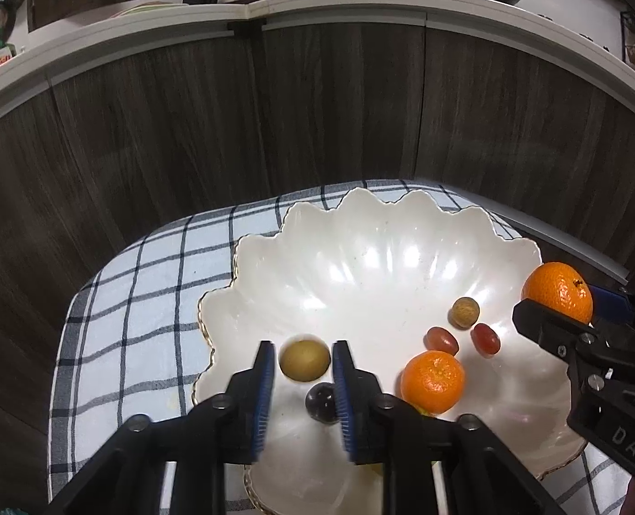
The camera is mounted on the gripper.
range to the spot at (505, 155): 40.6 cm
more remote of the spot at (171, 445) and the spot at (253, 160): the spot at (253, 160)
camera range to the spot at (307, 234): 24.5 cm
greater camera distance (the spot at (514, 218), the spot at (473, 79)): the spot at (514, 218)
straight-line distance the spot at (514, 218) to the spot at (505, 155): 13.3 cm
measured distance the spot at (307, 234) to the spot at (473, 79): 41.6 cm
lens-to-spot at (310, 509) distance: 9.0 cm
